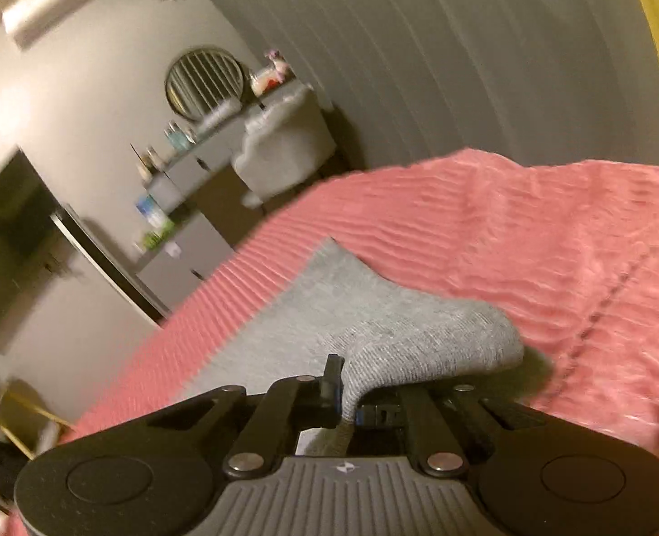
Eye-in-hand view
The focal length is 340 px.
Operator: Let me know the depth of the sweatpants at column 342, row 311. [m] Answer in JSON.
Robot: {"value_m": 0.30}
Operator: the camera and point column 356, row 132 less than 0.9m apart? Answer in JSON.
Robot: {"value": false}
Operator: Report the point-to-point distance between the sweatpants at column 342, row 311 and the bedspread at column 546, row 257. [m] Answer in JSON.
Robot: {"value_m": 0.18}
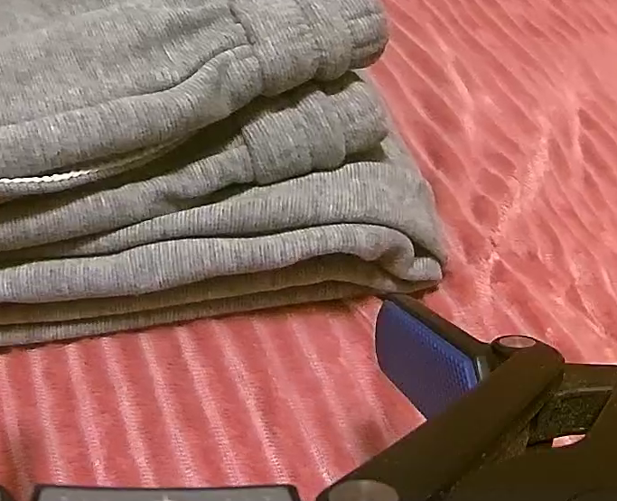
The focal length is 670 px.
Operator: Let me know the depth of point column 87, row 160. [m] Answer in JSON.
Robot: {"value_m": 0.21}
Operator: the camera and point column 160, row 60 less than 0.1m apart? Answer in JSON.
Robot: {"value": false}
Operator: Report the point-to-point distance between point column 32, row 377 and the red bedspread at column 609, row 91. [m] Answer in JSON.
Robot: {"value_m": 0.36}
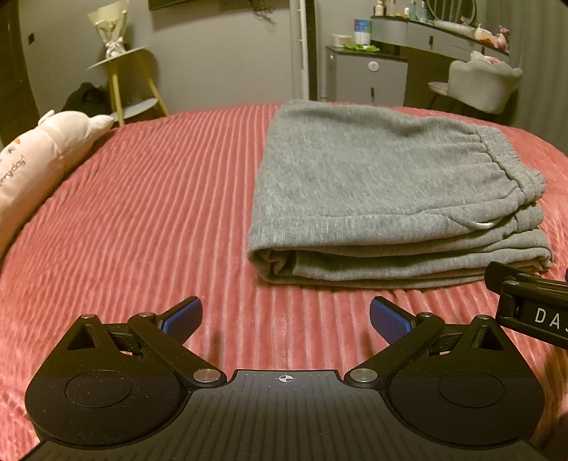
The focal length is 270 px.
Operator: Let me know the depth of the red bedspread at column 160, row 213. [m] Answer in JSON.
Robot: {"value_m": 0.30}
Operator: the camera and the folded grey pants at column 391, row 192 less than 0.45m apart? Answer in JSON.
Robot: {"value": true}
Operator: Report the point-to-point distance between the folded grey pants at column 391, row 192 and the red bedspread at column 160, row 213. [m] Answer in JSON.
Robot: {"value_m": 0.26}
